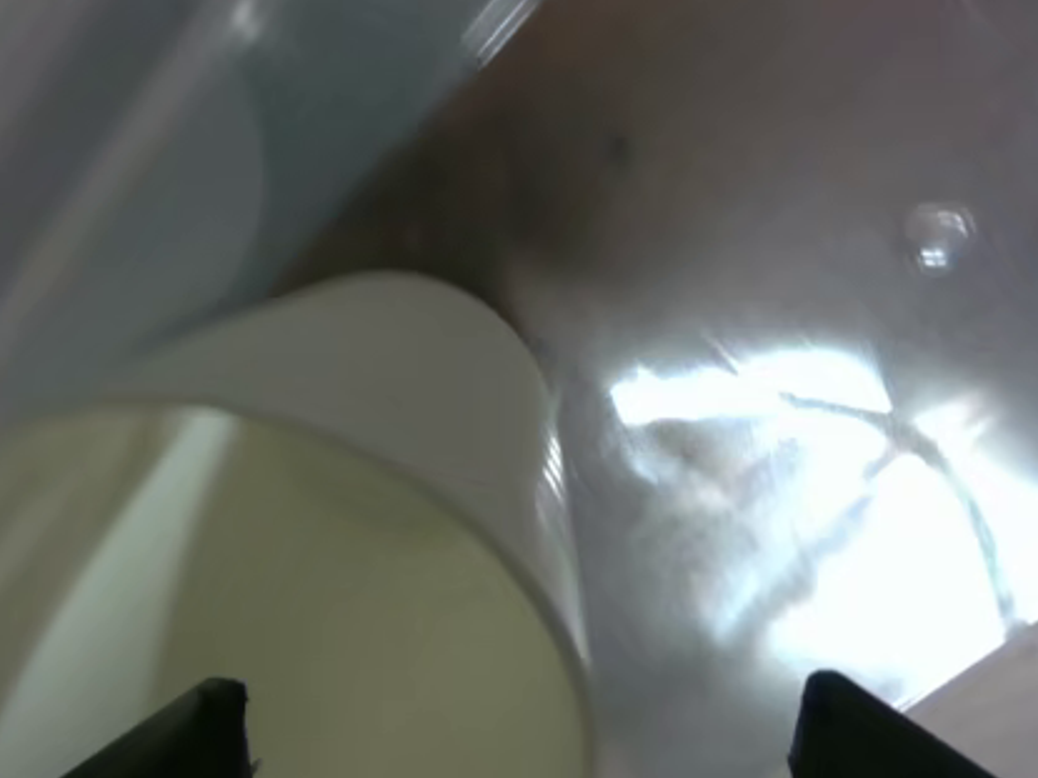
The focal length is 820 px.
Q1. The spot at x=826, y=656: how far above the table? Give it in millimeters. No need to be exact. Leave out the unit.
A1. 0

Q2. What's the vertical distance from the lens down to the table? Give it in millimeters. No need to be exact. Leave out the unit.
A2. 149

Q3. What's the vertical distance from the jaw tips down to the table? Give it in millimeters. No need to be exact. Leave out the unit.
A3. 74

